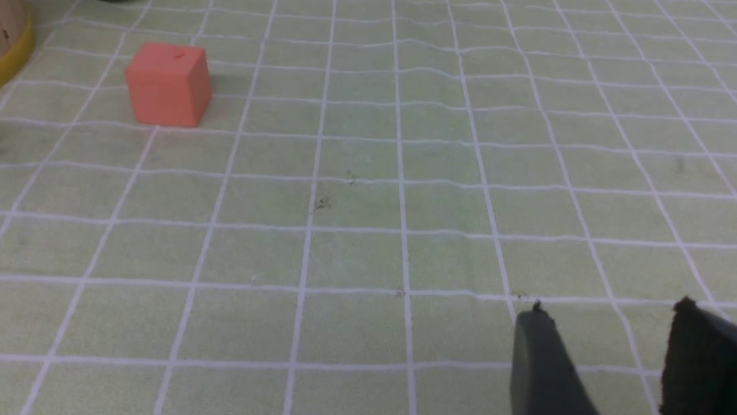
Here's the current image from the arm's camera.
The picture puts pixel (374, 347) at a depth of two hundred forty-five millimetres.
Of pixel (456, 395) and pixel (275, 239), the one sitting further away is pixel (275, 239).
The camera is separated from pixel (636, 386) by two hundred thirty-four millimetres.
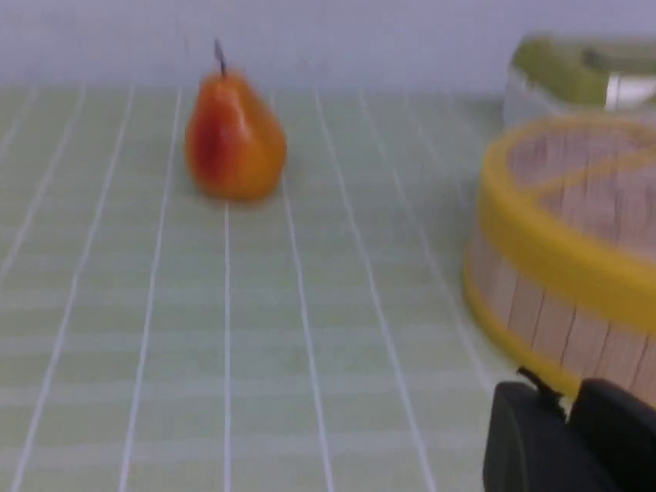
The picture puts the lid located at (635, 195) at a depth of three hundred eighty-three millimetres.
Of pixel (29, 251) and the basket located at (560, 318), the one sitting further away is pixel (29, 251).
The camera is separated from pixel (506, 205) by three hundred eighty millimetres.
